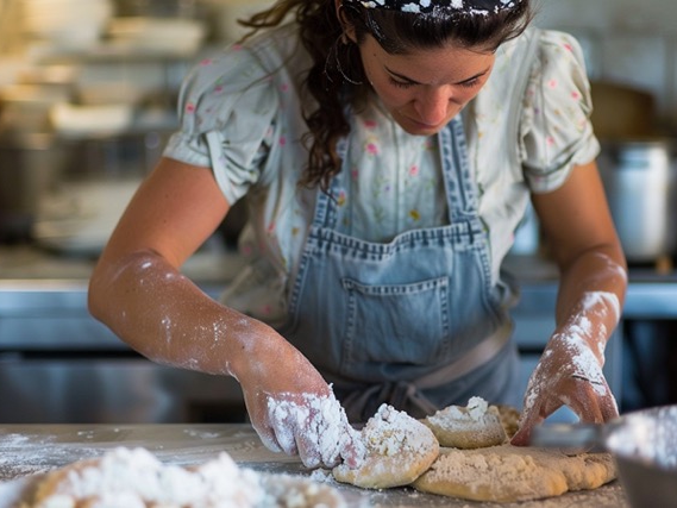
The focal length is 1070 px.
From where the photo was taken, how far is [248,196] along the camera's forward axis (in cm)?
183

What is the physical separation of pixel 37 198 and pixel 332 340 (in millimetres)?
1769

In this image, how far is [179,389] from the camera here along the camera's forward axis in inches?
105

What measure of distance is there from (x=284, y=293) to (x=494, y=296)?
0.36 m

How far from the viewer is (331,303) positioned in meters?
1.78

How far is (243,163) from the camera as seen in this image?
1.68 meters

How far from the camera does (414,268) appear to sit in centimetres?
176

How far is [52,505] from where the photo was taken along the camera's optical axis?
0.98 m

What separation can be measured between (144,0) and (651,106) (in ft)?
5.16

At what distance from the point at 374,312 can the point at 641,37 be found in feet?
6.24

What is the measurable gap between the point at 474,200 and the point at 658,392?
4.98ft

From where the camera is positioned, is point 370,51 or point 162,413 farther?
point 162,413

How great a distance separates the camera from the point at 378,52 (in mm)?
1464

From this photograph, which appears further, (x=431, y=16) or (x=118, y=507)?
(x=431, y=16)

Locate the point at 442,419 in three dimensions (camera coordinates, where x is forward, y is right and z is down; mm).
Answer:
(1500, 145, 231)

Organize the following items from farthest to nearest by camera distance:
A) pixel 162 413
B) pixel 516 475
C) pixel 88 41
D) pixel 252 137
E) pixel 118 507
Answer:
1. pixel 88 41
2. pixel 162 413
3. pixel 252 137
4. pixel 516 475
5. pixel 118 507

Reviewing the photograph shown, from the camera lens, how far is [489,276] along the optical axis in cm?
180

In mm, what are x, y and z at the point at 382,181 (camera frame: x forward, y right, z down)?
(1745, 72, -118)

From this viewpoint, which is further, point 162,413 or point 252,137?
point 162,413

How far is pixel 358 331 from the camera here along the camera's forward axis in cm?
178

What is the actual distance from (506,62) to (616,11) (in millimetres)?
1676

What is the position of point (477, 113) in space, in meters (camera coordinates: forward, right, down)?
(1.73, 0.23, -0.23)

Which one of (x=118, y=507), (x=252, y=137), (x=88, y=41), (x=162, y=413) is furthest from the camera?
(x=88, y=41)
